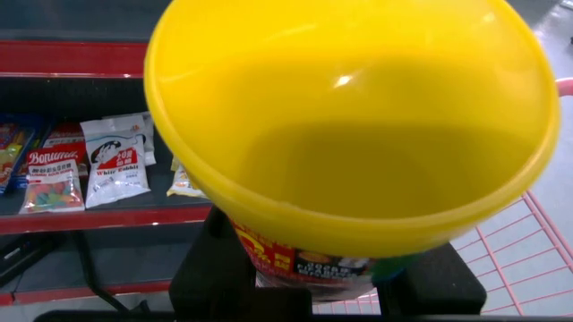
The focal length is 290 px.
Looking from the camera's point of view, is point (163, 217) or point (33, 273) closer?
point (163, 217)

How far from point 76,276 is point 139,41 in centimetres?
90.5

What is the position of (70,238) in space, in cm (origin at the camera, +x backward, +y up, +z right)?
(-95.4, -25.1, -72.4)

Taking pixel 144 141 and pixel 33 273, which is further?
pixel 33 273

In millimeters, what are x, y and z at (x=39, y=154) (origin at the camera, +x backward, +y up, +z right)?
(-651, 19, -564)

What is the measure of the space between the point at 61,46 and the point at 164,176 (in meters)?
0.403

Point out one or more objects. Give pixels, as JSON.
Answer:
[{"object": "pink cart", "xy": [537, 241]}]

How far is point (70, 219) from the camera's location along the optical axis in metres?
0.630

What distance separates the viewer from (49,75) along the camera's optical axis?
330 mm

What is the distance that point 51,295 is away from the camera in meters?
0.891

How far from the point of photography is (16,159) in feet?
2.142

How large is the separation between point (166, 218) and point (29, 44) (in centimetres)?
42.8

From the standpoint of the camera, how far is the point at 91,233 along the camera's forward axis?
964 millimetres

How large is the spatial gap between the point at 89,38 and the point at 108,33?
0.065ft

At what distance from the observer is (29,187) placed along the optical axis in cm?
62.5

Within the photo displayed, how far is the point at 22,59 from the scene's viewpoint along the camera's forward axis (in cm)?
32.0

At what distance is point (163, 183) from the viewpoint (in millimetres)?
675

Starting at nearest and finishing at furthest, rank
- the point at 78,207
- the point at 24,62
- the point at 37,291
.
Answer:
the point at 24,62 → the point at 78,207 → the point at 37,291
